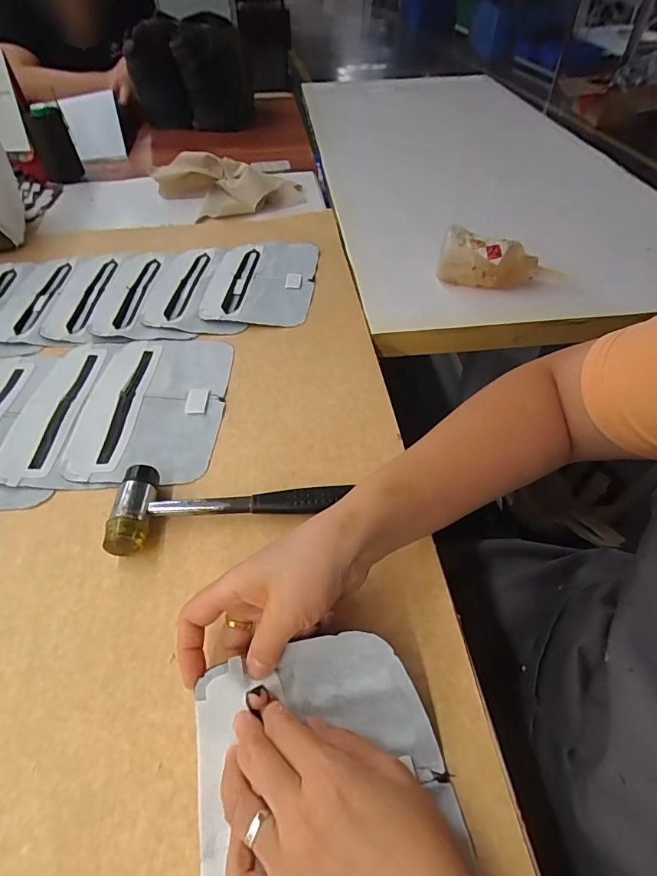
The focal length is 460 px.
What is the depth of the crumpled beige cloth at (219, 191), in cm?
77.0
